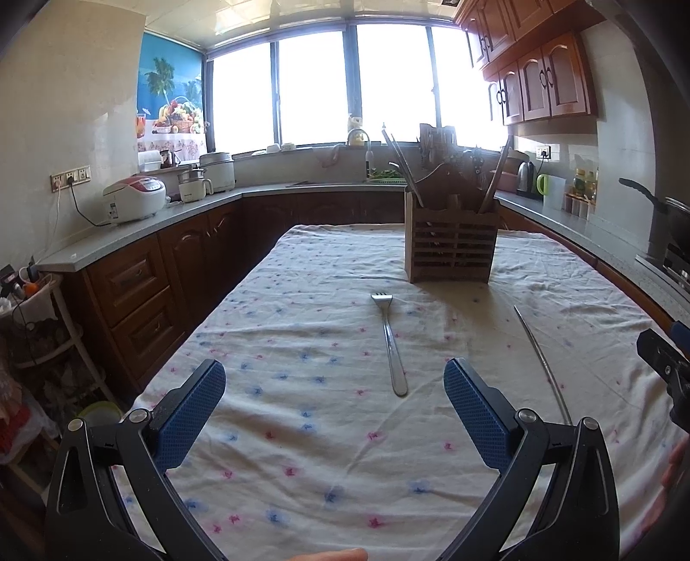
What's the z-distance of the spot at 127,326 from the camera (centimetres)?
73.2

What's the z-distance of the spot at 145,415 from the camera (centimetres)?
6.1

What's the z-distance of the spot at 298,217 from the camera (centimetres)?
149.1

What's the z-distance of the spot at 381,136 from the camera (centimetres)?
182.1

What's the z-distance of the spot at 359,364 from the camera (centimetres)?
24.9

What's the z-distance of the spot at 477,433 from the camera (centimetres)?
7.2

